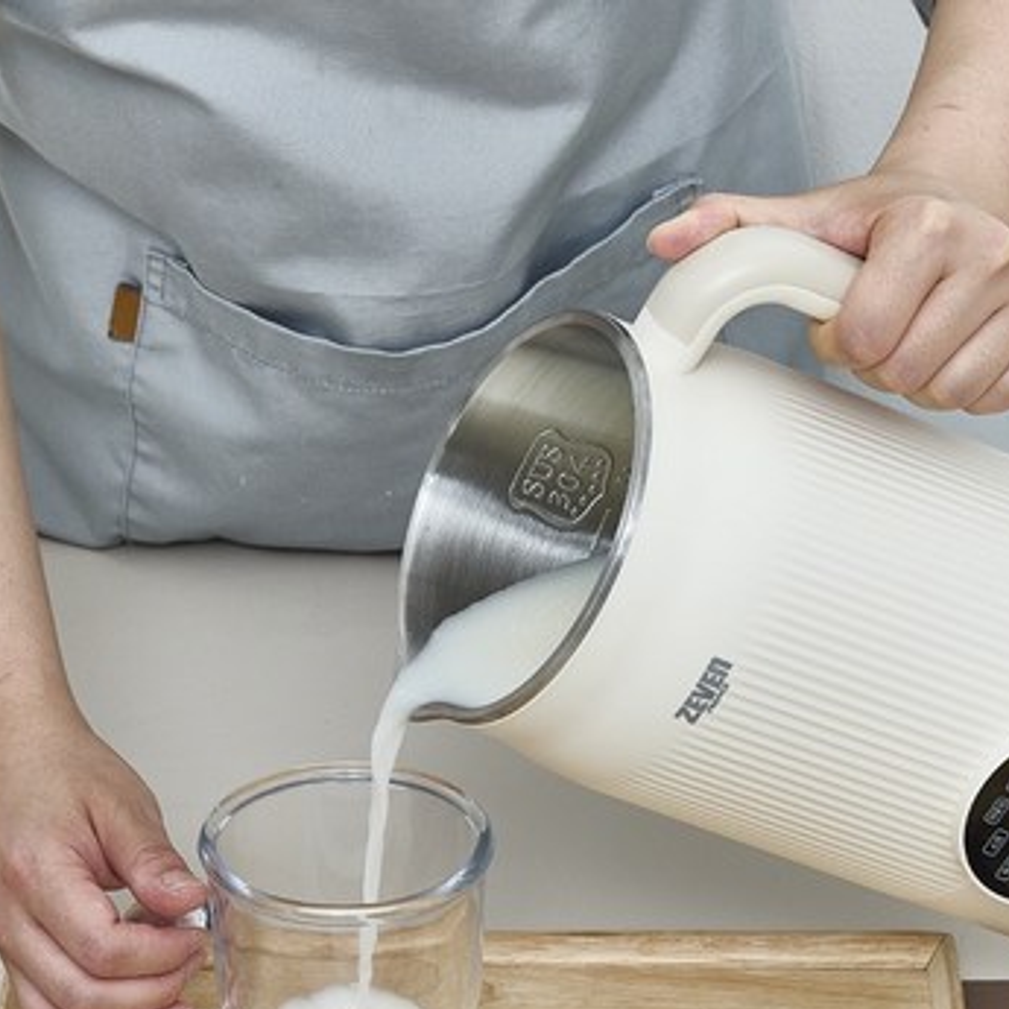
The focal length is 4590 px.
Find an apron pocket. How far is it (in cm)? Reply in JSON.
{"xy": [323, 402], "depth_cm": 160.1}
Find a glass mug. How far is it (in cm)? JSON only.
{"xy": [343, 957], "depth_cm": 130.7}
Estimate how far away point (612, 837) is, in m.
1.507
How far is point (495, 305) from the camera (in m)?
1.594
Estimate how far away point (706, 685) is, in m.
1.255
